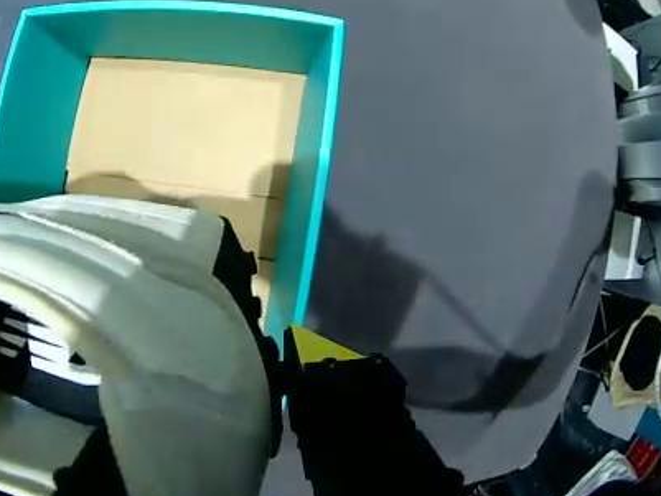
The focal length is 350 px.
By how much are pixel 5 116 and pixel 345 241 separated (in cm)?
38.4

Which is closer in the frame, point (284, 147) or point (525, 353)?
point (284, 147)

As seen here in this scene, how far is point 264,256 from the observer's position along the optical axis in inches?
15.13

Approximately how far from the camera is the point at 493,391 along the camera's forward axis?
50.6 centimetres

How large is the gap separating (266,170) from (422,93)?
0.721ft

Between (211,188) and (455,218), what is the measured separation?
0.303 meters

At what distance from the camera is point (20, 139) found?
0.728 ft

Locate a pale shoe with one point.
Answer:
(51, 350)

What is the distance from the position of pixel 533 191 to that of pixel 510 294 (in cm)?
15.2

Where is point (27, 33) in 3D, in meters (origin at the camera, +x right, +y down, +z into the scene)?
(-0.271, -0.189, 0.180)

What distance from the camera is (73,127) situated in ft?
1.017

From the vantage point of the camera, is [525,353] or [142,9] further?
[525,353]

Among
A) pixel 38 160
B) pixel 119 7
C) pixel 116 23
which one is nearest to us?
pixel 119 7

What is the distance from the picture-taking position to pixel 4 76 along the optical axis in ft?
0.573

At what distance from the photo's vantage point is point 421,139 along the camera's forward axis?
0.406 meters

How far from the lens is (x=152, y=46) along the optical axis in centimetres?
28.3

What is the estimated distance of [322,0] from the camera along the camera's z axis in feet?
1.154

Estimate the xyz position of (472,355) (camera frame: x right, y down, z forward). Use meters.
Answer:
(0.216, 0.164, 0.479)
